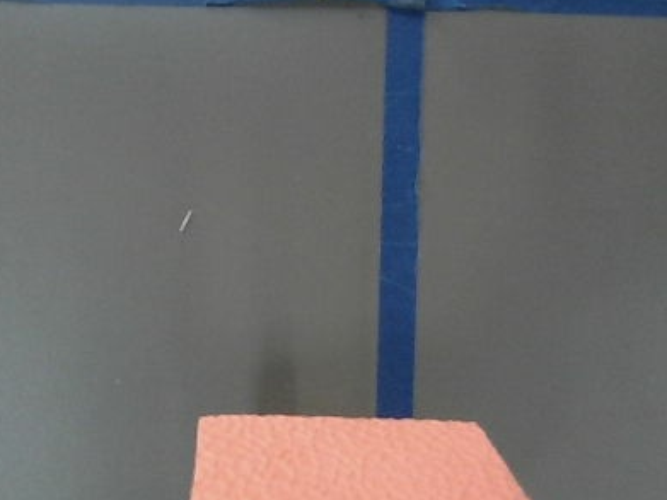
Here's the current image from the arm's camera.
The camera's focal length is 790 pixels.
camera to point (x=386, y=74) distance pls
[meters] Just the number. 0.207
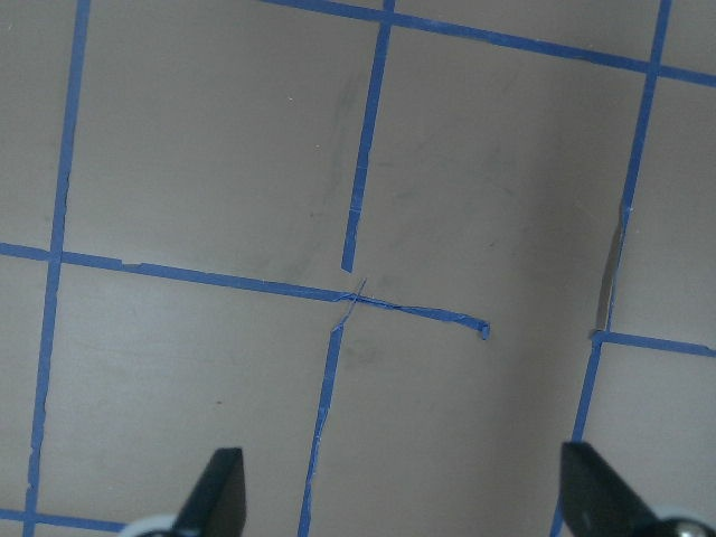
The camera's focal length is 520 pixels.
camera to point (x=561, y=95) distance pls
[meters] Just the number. 0.449
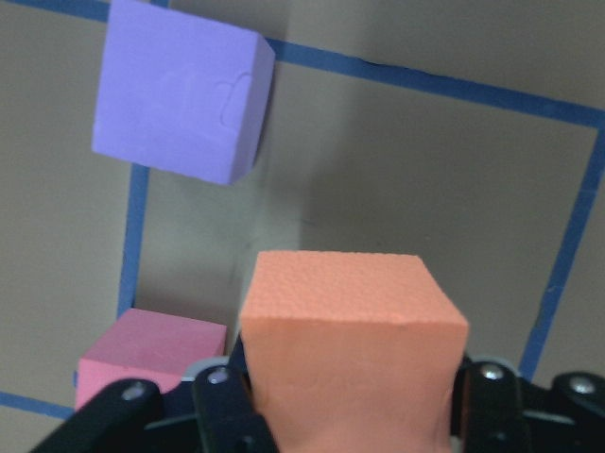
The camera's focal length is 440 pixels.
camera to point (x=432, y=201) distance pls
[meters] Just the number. 0.234
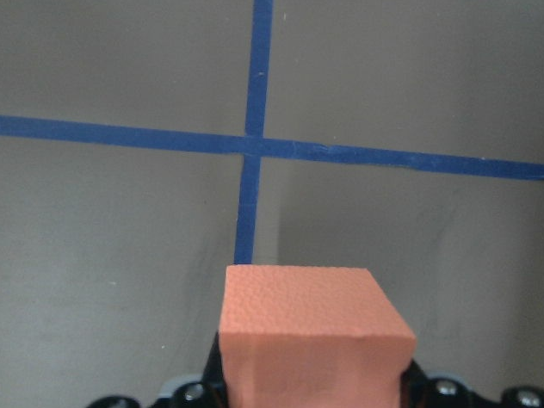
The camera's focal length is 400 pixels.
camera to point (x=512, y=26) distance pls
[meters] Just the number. 0.217
